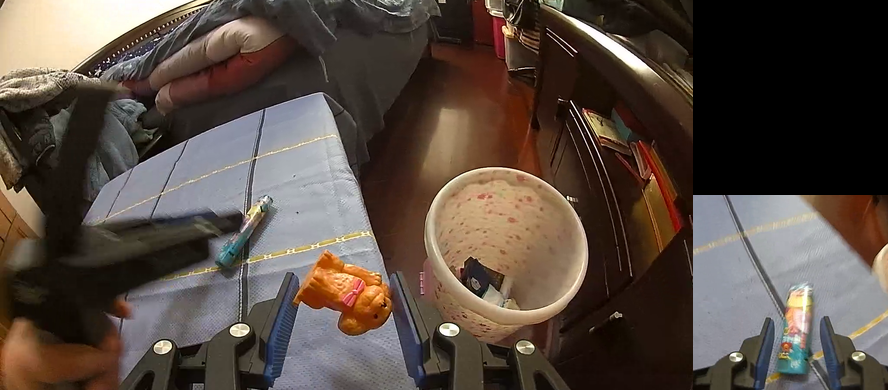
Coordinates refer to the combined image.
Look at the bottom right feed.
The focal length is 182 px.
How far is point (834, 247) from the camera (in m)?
0.208
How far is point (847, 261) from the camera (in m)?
0.198
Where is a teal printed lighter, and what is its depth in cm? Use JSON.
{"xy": [797, 334], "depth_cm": 13.4}
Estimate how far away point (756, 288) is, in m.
0.169
